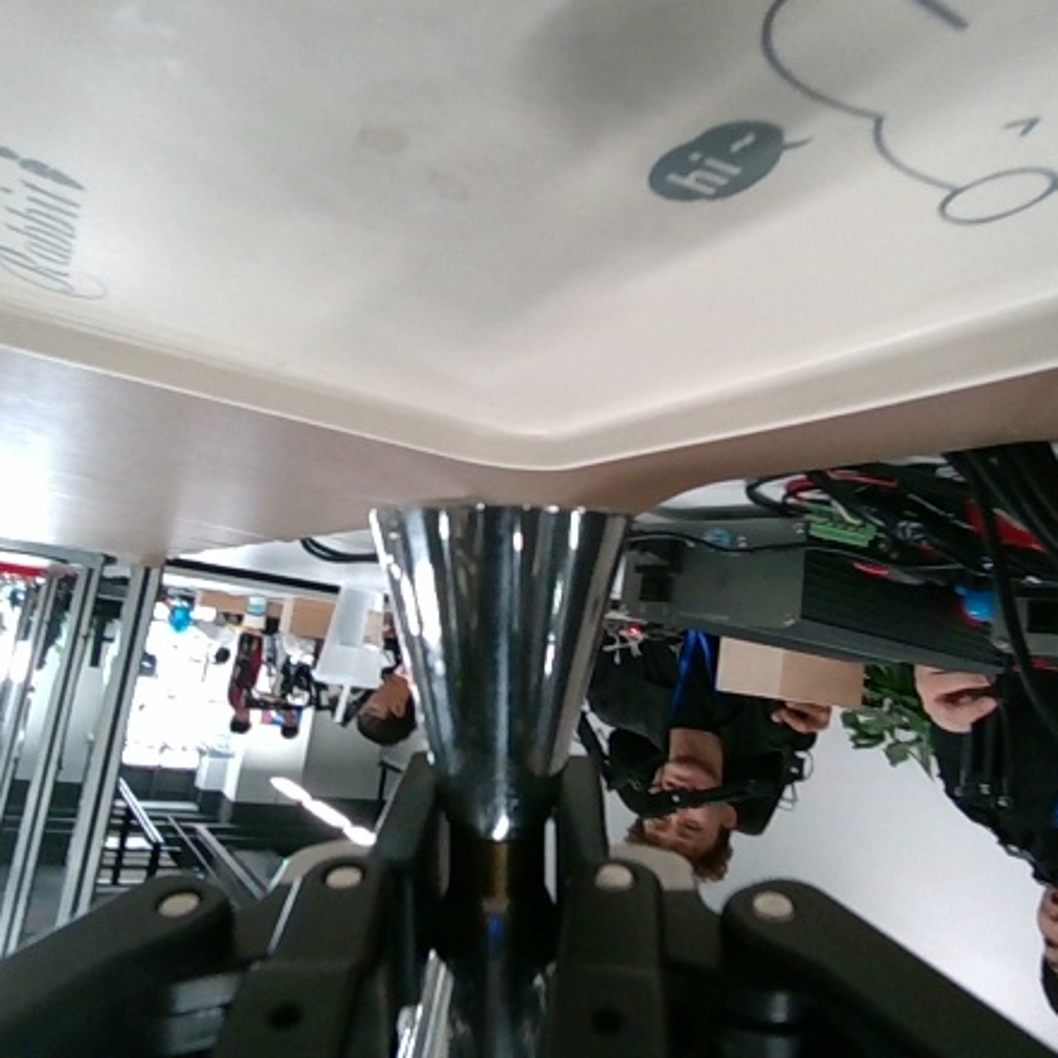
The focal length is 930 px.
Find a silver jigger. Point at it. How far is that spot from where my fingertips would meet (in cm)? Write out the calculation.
Where the fingertips would meet: pixel (501, 844), depth ≈ 16.4 cm
Silver jigger: pixel (500, 588), depth ≈ 13.1 cm
Forward = object depth − fingertip depth = 13.1 − 16.4 = -3.3 cm
Right of the fingertips ≈ 0.2 cm
Down from the fingertips ≈ -4.9 cm
Distance = √(forward² + right² + down²) = √((-3.3)² + 0.2² + (-4.9)²) = 5.9 cm
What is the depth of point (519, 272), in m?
0.20
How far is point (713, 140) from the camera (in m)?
0.14
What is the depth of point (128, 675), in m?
1.45
